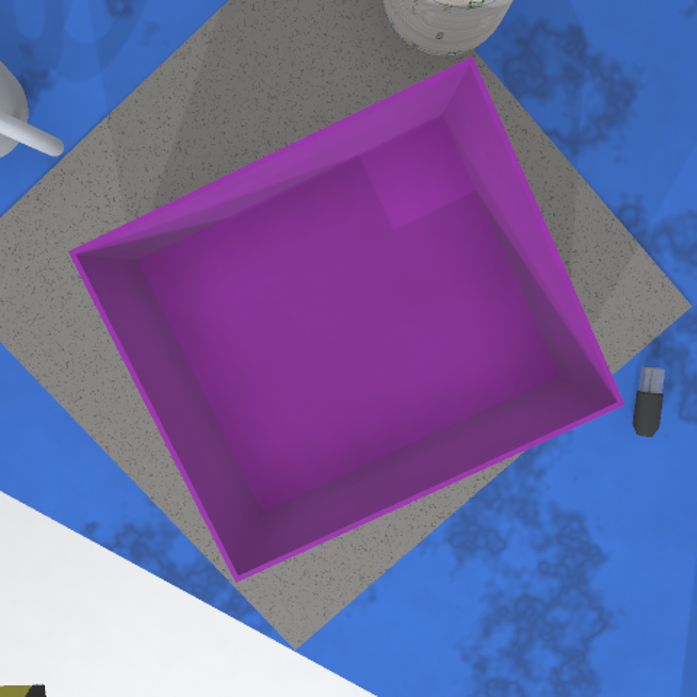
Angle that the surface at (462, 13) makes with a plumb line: 0°
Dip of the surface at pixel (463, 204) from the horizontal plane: 0°
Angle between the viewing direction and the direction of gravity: 6°
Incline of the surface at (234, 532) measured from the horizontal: 90°
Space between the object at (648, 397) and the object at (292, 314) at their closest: 5cm
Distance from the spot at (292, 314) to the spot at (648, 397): 22cm
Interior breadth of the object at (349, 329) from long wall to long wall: 17cm
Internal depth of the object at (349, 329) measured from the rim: 9cm
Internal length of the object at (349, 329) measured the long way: 20cm
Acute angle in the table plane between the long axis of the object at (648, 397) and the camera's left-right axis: 85°
